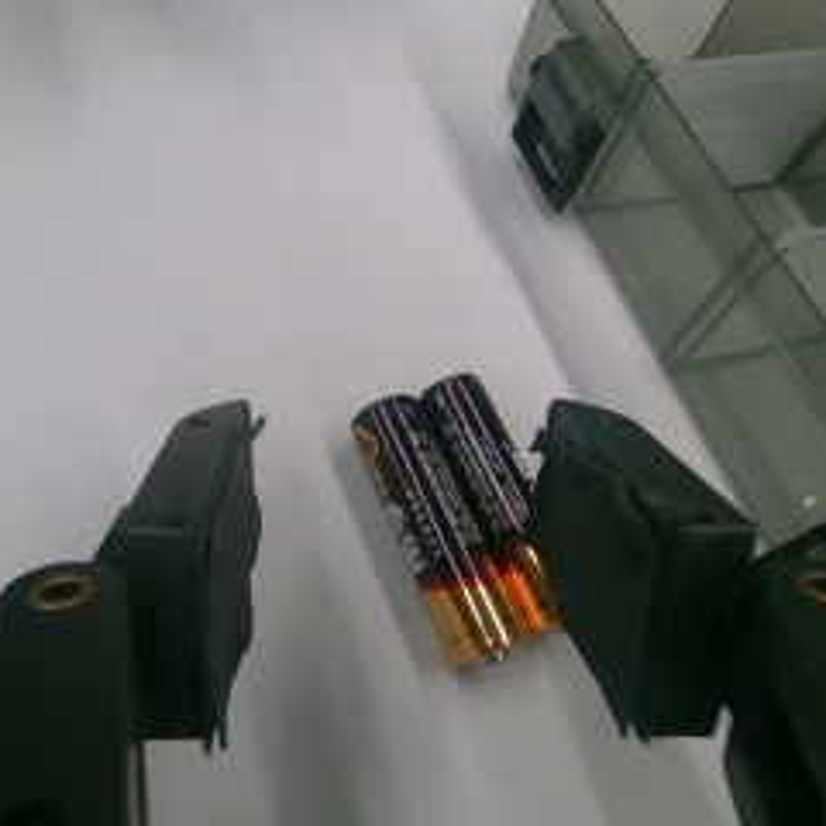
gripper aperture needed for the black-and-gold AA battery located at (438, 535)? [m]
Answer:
Roughly 0.013 meters.
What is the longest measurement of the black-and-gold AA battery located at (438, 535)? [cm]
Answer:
About 4.9 centimeters.
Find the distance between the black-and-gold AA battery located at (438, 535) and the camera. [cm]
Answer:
It's roughly 13.0 centimeters from the lens.
